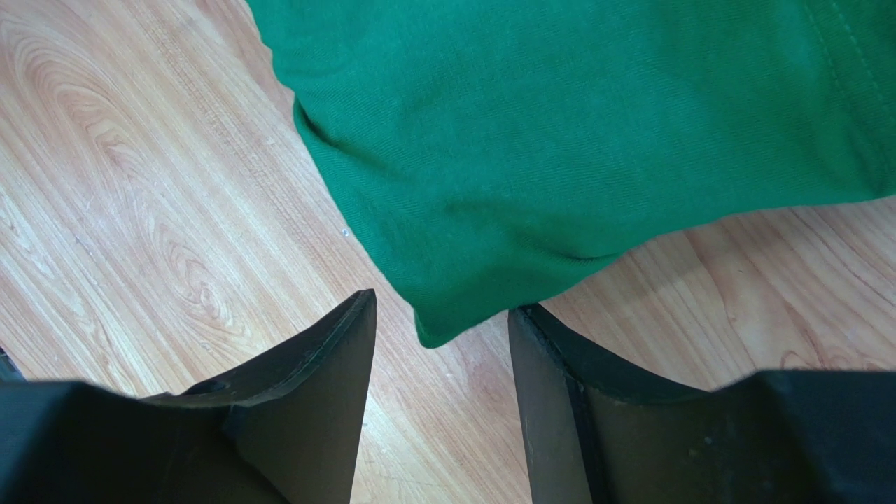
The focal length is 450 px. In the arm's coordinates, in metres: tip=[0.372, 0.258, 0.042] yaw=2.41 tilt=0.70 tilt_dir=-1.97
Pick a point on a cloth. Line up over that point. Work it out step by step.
Cloth: pixel (533, 131)
Where the gripper would land: (440, 302)
Offset right in the image ≈ 0.030 m
Offset up in the image ≈ 0.053 m
Image right, in the arm's axes = (cos(yaw), sin(yaw)) = (cos(2.41), sin(2.41)) = (-0.744, 0.668)
Image up, in the arm's axes = (-sin(yaw), cos(yaw)) = (-0.668, -0.744)
Move = offset right · image right + offset up · image up = 0.030 · (-0.744, 0.668) + 0.053 · (-0.668, -0.744) = (-0.058, -0.019) m
New position = tip + move = (0.372, 0.258) + (-0.058, -0.019) = (0.314, 0.239) m
Distance to move = √((-0.058)² + (-0.019)²) = 0.061 m
Lined up before the move (within 0.02 m)? 0.061 ≥ 0.02, so no
